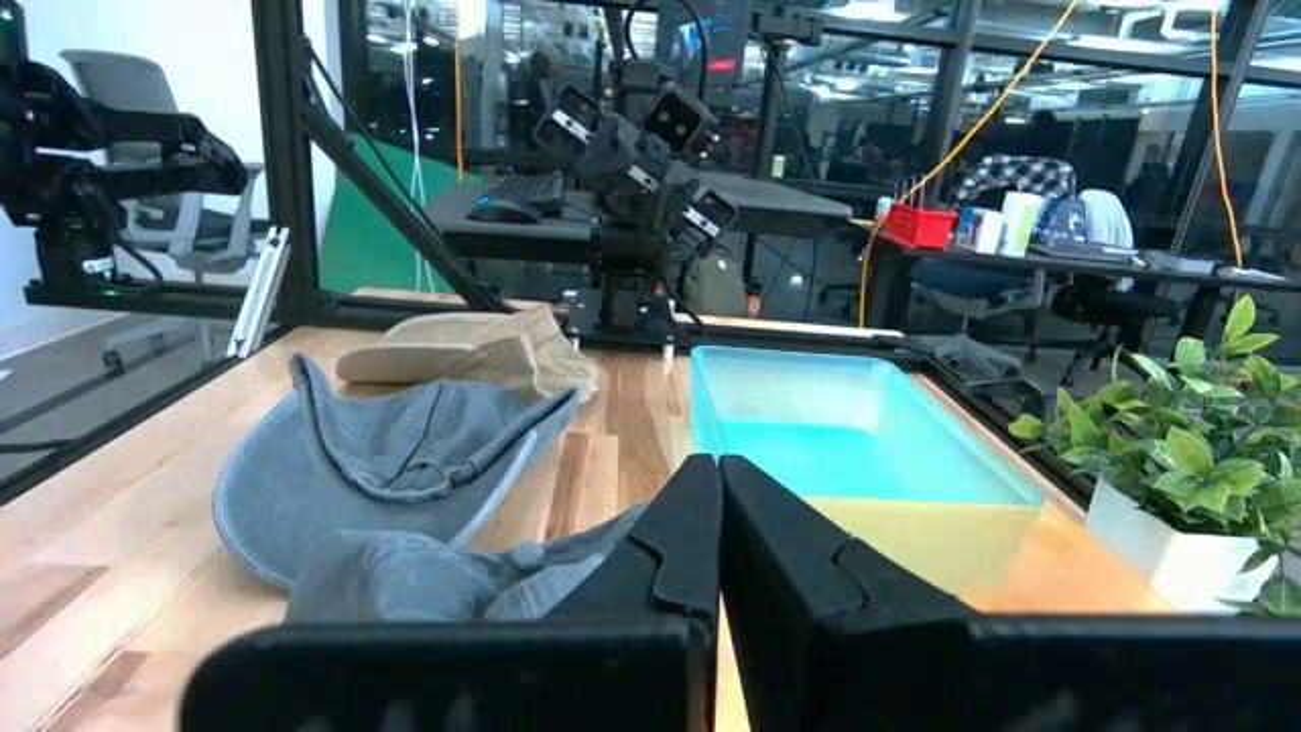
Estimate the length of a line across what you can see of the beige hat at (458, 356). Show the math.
Actual size ≈ 20.4 cm
Endpoints: (340, 361), (577, 352)
Size in the image = sqrt((577 - 340)^2 + (361 - 352)^2) = 237 px
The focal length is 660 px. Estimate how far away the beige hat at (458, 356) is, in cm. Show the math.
Distance from the camera = focal length * actual size / size in the image = 660 * 20.4 / 237 = 56.8 cm
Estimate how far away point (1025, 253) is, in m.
2.24
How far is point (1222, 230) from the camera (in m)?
2.84
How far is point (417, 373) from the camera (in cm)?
55.5
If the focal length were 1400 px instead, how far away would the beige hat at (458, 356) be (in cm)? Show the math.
Distance from the camera = focal length * actual size / size in the image = 1400 * 20.4 / 237 = 120.5 cm
